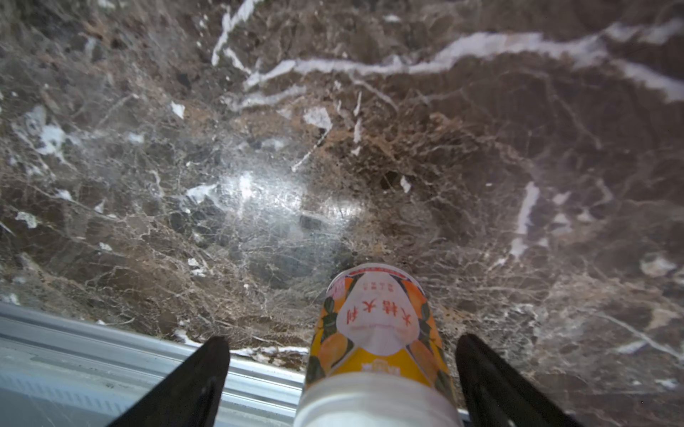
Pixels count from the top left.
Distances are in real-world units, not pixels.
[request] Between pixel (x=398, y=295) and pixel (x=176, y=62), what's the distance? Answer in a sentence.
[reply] The real-world distance between pixel (x=398, y=295) and pixel (x=176, y=62) is approximately 5.9 inches.
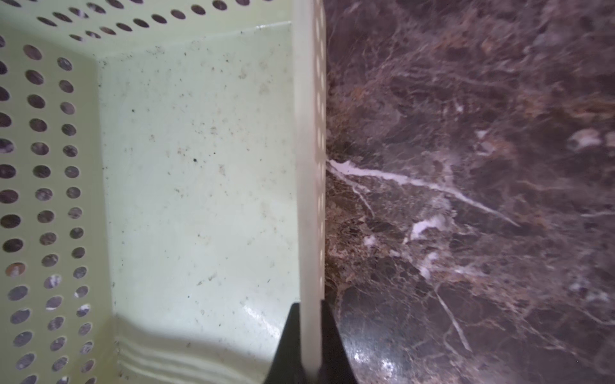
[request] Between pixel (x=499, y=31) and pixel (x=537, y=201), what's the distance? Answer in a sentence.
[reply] The real-world distance between pixel (x=499, y=31) and pixel (x=537, y=201) is approximately 4.2 inches.
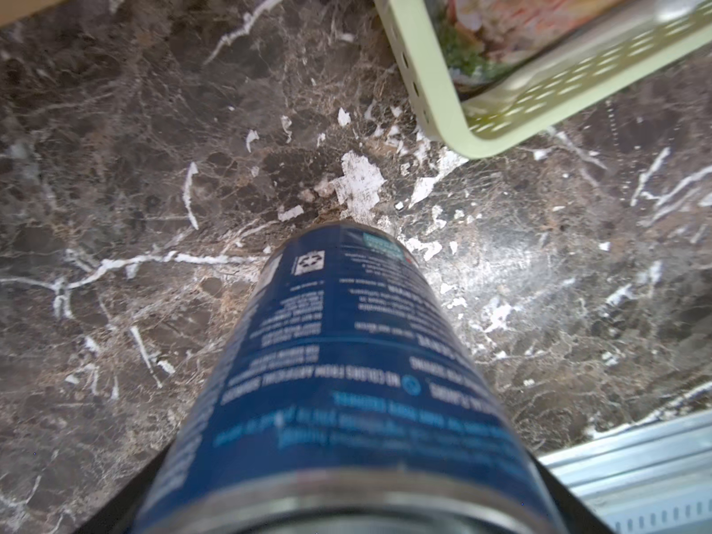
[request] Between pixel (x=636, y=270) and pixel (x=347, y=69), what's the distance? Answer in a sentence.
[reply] The real-world distance between pixel (x=636, y=270) and pixel (x=347, y=69) is approximately 9.8 inches.
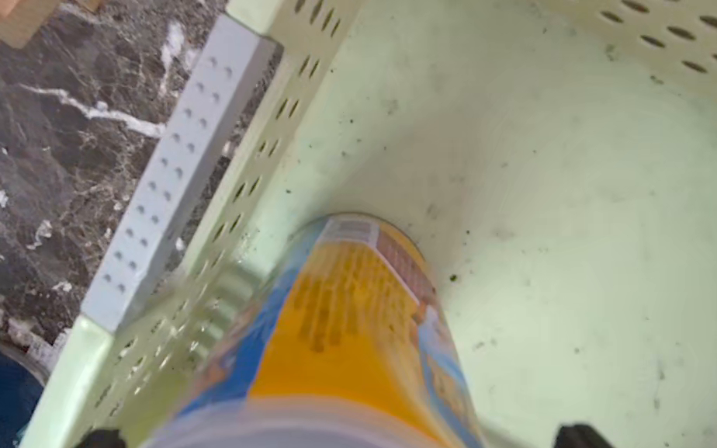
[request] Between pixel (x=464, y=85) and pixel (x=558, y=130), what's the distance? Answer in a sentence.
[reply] The real-world distance between pixel (x=464, y=85) and pixel (x=558, y=130) is approximately 1.5 inches.
